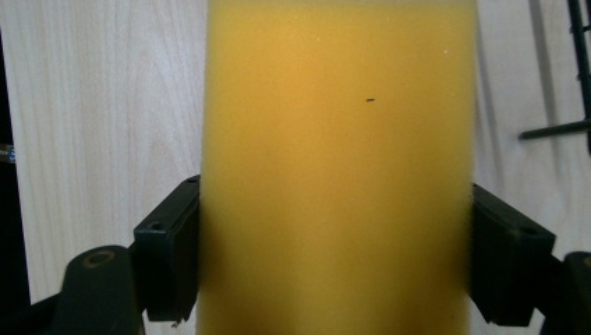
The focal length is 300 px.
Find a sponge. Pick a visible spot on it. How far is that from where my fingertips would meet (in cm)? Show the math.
Where the fingertips would meet: pixel (318, 185), depth ≈ 11.2 cm
Sponge: pixel (338, 168), depth ≈ 6.3 cm
Forward = object depth - fingertip depth = 6.3 - 11.2 = -4.9 cm
Right of the fingertips ≈ 0.0 cm
Down from the fingertips ≈ -0.6 cm
Straight-line distance = √(forward² + right² + down²) = √((-4.9)² + 0.0² + (-0.6)²) = 4.9 cm
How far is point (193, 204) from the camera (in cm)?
7.2
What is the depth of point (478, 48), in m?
0.146
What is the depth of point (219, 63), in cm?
6.7
